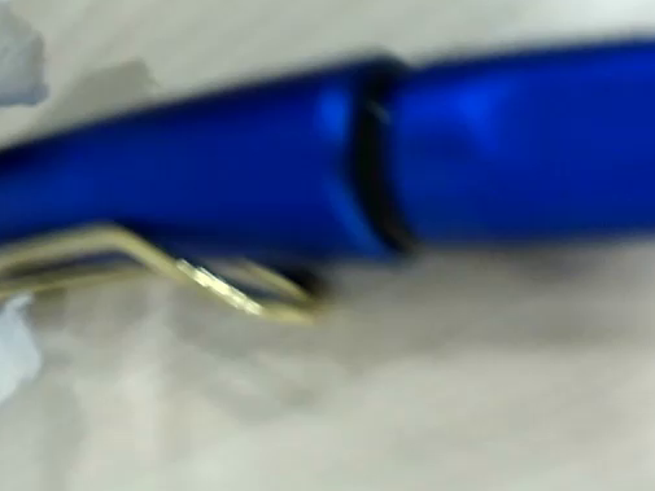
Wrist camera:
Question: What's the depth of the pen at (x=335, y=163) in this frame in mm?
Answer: Approximately 40 mm.

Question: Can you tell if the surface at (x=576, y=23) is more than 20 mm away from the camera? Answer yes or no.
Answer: Yes.

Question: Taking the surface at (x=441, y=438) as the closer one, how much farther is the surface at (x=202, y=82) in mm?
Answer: Approximately 20 mm.

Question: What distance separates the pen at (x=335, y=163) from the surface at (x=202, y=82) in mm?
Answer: Approximately 27 mm.

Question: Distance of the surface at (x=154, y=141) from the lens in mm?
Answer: Approximately 48 mm.

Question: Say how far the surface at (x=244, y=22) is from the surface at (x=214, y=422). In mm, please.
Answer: Approximately 32 mm.

